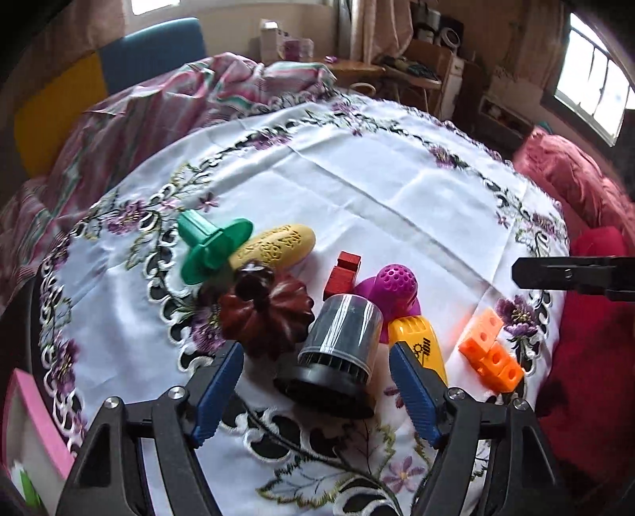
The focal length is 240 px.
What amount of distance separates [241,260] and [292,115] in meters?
0.333

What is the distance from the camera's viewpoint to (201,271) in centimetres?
18.7

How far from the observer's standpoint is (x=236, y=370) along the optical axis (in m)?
0.101

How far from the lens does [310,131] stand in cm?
34.2

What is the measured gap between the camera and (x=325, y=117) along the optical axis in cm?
38.4

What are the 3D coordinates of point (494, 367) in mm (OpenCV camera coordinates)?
(130, 65, 133)

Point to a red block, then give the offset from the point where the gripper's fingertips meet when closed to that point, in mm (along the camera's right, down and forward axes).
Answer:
[343,270], offset (20, -40, 35)

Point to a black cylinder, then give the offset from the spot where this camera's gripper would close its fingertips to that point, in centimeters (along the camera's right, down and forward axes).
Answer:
(341, 349), offset (1.4, 0.1, -1.1)

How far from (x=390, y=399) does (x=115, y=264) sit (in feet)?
0.954

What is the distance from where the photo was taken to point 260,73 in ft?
1.259

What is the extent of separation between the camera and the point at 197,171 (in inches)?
11.22

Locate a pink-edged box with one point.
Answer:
(36,429)

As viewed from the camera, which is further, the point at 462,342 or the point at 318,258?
the point at 318,258

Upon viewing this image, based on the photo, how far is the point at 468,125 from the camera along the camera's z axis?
1.594m

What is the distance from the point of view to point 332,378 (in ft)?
0.351

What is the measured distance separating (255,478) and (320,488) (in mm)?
41

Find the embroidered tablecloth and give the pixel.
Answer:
(357, 191)

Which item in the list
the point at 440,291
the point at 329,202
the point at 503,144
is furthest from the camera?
the point at 503,144

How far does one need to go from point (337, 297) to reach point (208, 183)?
0.224m

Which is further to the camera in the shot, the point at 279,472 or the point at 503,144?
the point at 503,144

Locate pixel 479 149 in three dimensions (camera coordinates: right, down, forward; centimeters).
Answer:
(34.1, -26.8, 37.1)
